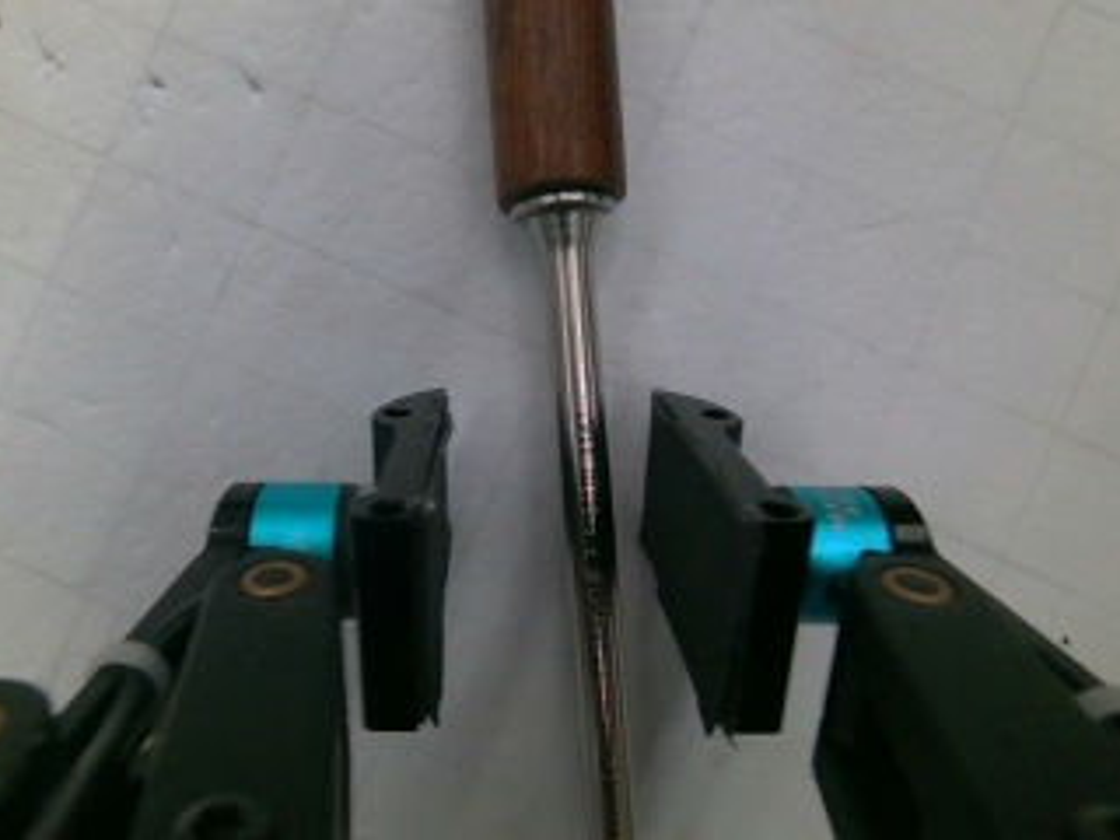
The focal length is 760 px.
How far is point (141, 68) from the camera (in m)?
0.11
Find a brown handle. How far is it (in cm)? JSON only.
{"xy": [551, 36], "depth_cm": 9.5}
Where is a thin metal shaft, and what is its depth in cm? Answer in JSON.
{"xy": [561, 218], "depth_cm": 9.9}
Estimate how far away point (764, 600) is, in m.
0.07
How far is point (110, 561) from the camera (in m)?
0.11
